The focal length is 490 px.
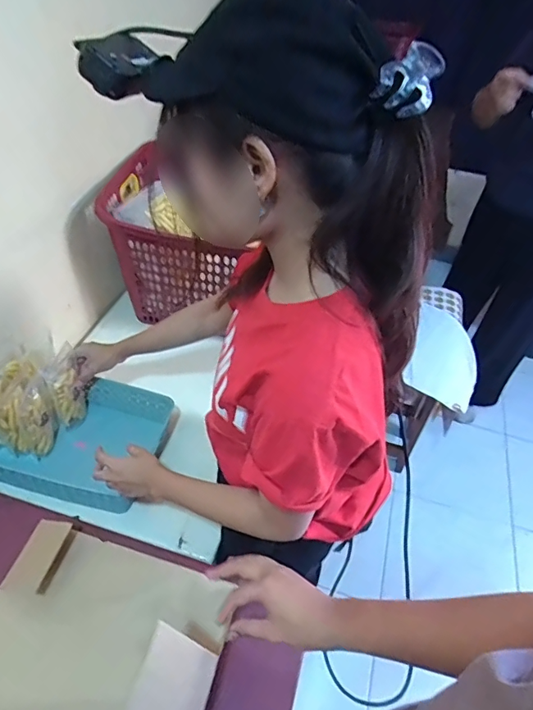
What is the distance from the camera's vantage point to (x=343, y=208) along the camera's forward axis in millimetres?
454

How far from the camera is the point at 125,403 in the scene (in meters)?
0.972

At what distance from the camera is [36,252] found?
97.1 centimetres

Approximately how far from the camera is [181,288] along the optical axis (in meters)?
1.066

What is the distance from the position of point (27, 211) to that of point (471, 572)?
1667 mm

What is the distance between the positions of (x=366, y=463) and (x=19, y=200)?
802 millimetres

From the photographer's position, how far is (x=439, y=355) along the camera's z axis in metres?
1.685

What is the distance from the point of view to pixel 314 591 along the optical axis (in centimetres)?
53.3

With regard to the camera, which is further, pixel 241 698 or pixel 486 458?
pixel 486 458

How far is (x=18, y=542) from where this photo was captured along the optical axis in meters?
0.695

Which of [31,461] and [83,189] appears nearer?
[31,461]

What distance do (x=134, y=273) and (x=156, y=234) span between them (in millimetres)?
130

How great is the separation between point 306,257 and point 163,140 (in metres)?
0.169

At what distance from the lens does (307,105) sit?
1.264ft

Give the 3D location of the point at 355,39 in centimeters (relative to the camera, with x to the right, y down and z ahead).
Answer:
(6.6, -23.5, 36.3)

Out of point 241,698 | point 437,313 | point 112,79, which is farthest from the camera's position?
point 437,313

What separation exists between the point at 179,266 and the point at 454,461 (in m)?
1.348

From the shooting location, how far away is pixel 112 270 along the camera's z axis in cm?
113.6

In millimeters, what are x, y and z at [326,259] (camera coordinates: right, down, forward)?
(59, -94, 479)

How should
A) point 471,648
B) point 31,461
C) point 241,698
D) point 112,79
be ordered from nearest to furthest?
point 112,79 < point 471,648 < point 241,698 < point 31,461

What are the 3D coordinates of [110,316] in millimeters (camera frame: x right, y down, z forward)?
(-378, -94, 1176)

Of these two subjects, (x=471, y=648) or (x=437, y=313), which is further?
(x=437, y=313)

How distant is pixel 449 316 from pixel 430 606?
3.902 ft
